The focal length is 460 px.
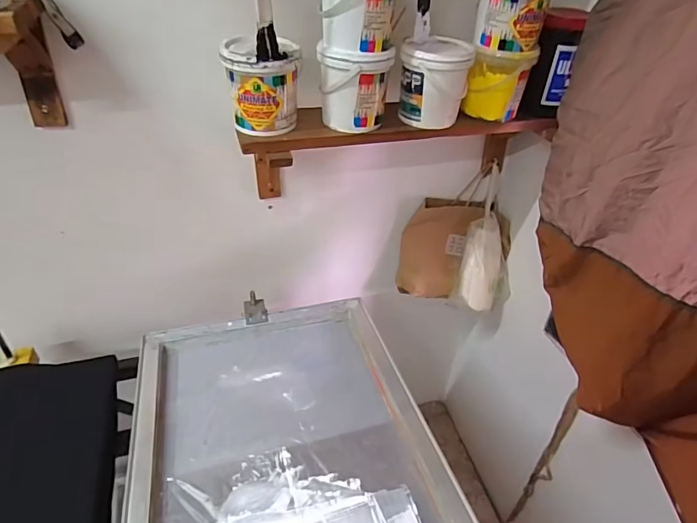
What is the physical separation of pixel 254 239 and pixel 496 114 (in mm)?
581

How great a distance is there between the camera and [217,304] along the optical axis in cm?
111.8

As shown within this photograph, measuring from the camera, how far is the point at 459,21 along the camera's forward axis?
908mm

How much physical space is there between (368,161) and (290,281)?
35.4 centimetres

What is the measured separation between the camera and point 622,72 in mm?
590

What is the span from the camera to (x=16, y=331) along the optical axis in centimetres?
106.2

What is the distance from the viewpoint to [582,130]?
0.65 meters

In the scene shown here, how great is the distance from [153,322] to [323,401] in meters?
0.52

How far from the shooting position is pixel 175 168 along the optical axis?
0.95m

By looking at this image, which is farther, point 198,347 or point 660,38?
point 198,347

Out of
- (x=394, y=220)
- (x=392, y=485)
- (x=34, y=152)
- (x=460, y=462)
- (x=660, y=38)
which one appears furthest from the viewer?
(x=460, y=462)

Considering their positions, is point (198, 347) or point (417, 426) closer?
point (417, 426)

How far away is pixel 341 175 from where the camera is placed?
106.4 centimetres

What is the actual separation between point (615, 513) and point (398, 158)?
34.88 inches

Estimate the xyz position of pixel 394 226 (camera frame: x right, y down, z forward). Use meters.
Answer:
(0.117, -0.088, 1.177)

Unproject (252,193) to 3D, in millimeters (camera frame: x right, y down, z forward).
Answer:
(-207, -146, 997)

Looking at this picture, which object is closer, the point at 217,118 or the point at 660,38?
the point at 660,38

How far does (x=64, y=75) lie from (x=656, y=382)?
1060mm

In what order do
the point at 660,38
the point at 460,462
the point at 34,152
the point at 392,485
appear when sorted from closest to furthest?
the point at 660,38
the point at 392,485
the point at 34,152
the point at 460,462

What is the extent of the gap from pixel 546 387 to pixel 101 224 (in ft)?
3.74

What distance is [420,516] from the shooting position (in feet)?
2.16

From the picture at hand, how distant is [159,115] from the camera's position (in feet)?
2.88

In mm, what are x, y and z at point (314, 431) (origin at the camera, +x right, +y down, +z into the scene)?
(-57, 285, 777)
